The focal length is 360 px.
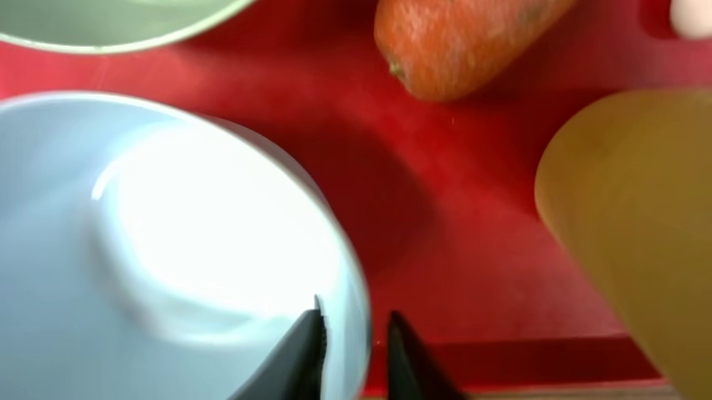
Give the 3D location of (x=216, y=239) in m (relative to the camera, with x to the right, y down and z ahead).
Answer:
(-0.050, 0.014, 0.128)

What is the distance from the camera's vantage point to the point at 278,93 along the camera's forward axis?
0.390 feet

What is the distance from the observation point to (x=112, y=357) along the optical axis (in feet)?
0.42

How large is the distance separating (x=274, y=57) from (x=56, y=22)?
0.05 metres

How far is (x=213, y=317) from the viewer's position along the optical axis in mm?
138

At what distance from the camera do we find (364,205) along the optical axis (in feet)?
0.44

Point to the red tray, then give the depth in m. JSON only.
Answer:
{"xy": [446, 222], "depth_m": 0.139}

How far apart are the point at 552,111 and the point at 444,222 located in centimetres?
5.4

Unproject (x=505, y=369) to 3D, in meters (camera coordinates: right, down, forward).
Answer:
(0.063, 0.072, 0.153)

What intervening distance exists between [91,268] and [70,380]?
1.44 inches

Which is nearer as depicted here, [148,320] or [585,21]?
[585,21]

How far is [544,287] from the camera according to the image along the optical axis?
15.2 cm

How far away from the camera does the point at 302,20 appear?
0.11 meters

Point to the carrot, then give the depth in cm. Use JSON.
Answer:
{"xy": [467, 45], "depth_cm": 8.2}

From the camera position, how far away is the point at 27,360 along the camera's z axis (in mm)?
112

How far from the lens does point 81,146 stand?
4.11 inches

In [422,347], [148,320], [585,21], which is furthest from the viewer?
[148,320]

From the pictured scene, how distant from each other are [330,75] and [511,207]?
8.2 centimetres

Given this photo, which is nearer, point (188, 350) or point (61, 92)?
point (61, 92)

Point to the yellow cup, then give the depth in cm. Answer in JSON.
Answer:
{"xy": [644, 211], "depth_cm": 7.1}
